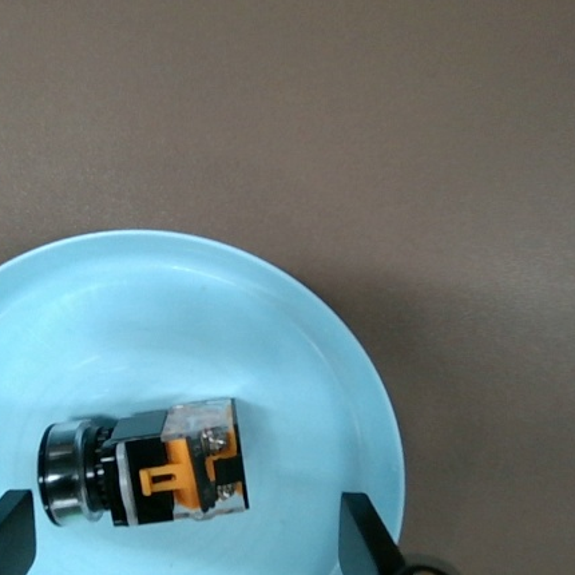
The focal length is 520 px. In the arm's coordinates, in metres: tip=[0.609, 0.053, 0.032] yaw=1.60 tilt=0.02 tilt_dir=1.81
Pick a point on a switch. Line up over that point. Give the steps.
Switch: at (149, 474)
Going straight down, the gripper lands at: (187, 515)
Gap right in the picture: about -0.013 m
Gap up in the picture: about 0.013 m
Picture right, in the arm's axes = (cos(yaw), sin(yaw)) = (cos(1.60), sin(1.60)) = (-0.029, 1.000)
Picture up, in the arm's axes = (-sin(yaw), cos(yaw)) = (-1.000, -0.029)
Move = gap right * picture right + gap up * picture up = -0.013 * (-0.029, 1.000) + 0.013 * (-1.000, -0.029) = (-0.013, -0.013) m
Goal = tip + move = (0.609, 0.053) + (-0.013, -0.013) = (0.596, 0.040) m
Distance to move = sqrt((-0.013)^2 + (-0.013)^2) = 0.018 m
Lined up already (within 0.02 m)? 0.018 < 0.02, so yes
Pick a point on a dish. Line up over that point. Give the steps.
Dish: at (135, 313)
Going straight down, the gripper lands at: (187, 515)
Gap right in the picture: about -0.018 m
Gap up in the picture: about 0.065 m
Picture right, in the arm's axes = (cos(yaw), sin(yaw)) = (cos(1.60), sin(1.60)) = (-0.029, 1.000)
Picture up, in the arm's axes = (-sin(yaw), cos(yaw)) = (-1.000, -0.029)
Move = gap right * picture right + gap up * picture up = -0.018 * (-0.029, 1.000) + 0.065 * (-1.000, -0.029) = (-0.064, -0.020) m
Goal = tip + move = (0.609, 0.053) + (-0.064, -0.020) = (0.545, 0.033) m
Distance to move = sqrt((-0.064)^2 + (-0.020)^2) = 0.067 m
Lined up already (within 0.02 m)? 0.067 >= 0.02, so no
